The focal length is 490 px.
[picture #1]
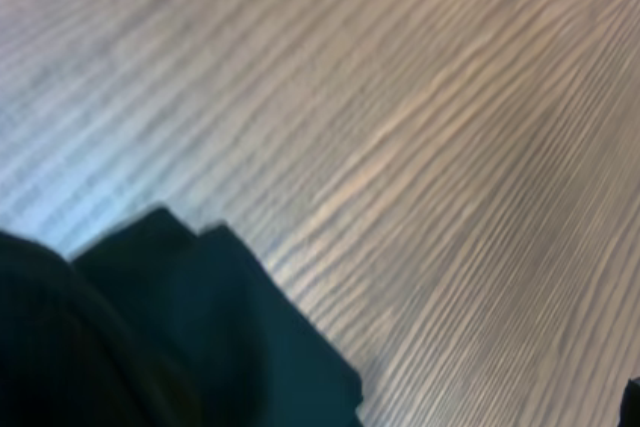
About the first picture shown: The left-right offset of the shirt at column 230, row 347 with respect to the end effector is 0.06 m left.
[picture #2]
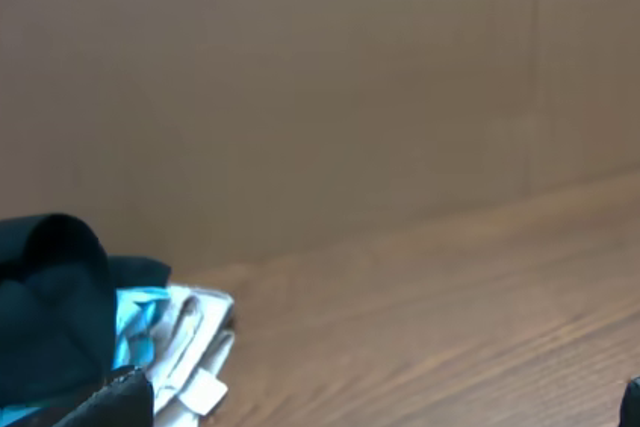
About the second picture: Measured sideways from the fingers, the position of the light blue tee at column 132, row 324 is 0.20 m left.
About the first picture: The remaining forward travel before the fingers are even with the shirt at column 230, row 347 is 0.08 m.
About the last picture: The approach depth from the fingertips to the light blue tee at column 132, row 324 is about 0.24 m.
